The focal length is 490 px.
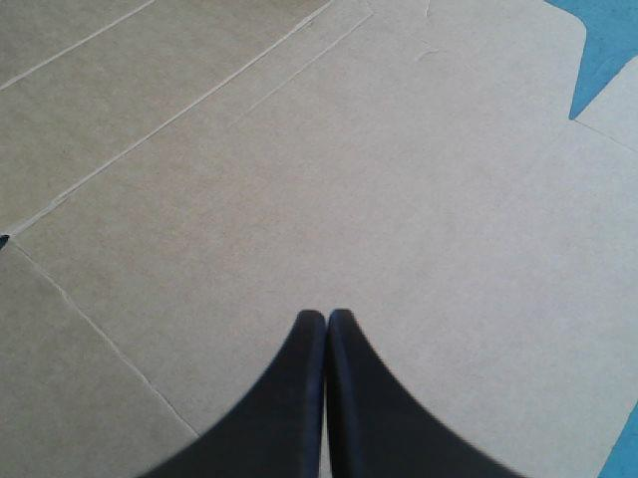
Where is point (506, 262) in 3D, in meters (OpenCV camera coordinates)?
(0.100, 0.024, 0.261)

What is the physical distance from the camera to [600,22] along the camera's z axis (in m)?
0.363

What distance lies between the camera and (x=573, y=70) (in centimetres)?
33.7

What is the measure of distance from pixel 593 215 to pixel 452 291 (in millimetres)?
98

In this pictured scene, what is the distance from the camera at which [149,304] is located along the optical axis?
0.242 m

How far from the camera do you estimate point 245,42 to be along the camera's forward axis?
340 millimetres

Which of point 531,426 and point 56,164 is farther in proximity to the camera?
point 56,164

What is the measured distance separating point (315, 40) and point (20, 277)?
0.764 feet

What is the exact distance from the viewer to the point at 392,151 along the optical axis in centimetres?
29.6

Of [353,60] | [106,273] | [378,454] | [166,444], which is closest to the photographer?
[378,454]

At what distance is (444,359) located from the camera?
234mm

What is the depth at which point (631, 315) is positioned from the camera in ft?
0.815

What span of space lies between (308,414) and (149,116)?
267 mm

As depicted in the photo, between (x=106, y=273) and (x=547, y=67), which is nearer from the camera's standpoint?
(x=106, y=273)

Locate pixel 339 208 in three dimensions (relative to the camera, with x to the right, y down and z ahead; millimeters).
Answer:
(12, -4, 274)

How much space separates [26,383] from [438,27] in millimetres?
330

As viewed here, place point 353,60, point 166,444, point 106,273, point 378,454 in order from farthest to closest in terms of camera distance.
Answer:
point 353,60 > point 106,273 > point 166,444 > point 378,454

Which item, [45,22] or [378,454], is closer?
[378,454]

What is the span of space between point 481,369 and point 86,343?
0.185 meters

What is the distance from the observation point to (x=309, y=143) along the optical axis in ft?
0.975

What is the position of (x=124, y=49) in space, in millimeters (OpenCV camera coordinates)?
(-130, -112, 332)

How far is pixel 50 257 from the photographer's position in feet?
0.830

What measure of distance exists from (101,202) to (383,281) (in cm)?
15.8
